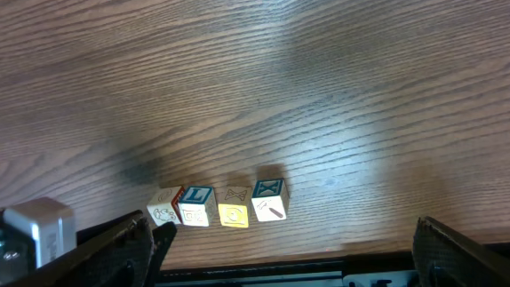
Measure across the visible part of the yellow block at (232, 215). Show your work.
Physical size ≈ 2.9 cm
Endpoints: (219, 215), (247, 215)
Apparent size = 247 - 219 = 28 px
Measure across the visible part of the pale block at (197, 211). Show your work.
Physical size ≈ 4.1 cm
Endpoints: (197, 187), (197, 226)
Apparent size = 226 - 187 = 39 px
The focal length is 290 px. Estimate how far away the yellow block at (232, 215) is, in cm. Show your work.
Depth = focal length · physical size / apparent size = 290 · 2.9 / 28 = 30.0 cm
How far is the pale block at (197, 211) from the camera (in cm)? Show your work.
Depth = focal length · physical size / apparent size = 290 · 4.1 / 39 = 30.5 cm
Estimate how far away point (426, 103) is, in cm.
24.8
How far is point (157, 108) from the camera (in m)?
0.286
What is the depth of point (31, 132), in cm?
32.1
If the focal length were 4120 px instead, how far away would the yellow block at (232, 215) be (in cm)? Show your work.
Depth = focal length · physical size / apparent size = 4120 · 2.9 / 28 = 426.7 cm
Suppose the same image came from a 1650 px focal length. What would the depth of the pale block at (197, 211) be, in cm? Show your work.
Depth = focal length · physical size / apparent size = 1650 · 4.1 / 39 = 173.5 cm
